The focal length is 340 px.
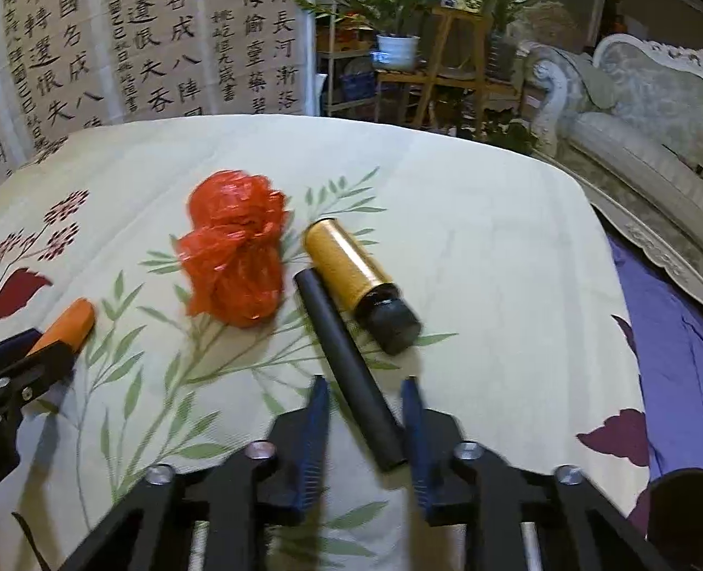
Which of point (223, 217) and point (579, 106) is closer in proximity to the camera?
point (223, 217)

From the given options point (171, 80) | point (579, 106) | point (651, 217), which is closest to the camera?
point (171, 80)

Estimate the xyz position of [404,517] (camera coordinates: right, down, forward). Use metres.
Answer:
(0.017, 0.077, 0.093)

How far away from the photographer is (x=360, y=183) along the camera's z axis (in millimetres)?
227

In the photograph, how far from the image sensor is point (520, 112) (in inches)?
86.72

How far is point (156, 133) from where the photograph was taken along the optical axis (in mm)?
327

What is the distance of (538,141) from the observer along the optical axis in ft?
4.330

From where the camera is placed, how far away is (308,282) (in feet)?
0.494

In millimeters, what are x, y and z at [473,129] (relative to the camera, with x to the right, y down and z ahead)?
(501, -662, 1245)

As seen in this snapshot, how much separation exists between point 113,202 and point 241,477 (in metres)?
0.264

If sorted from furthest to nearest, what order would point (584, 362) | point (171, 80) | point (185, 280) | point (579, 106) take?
point (579, 106) → point (171, 80) → point (185, 280) → point (584, 362)

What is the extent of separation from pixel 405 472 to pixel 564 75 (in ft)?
5.405

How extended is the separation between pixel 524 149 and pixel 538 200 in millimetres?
1320

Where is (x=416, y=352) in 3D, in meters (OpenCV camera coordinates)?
(0.027, 0.028, 0.137)

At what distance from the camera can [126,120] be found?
73.0 cm

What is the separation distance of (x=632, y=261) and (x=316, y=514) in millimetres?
1580

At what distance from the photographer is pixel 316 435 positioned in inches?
3.61

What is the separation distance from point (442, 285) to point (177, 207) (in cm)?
18.3

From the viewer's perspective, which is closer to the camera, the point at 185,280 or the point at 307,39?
the point at 185,280

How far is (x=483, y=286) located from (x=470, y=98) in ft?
4.273

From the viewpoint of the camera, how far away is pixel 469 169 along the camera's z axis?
0.247 metres

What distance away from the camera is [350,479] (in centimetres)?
10.3

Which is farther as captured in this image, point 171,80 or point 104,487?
point 171,80
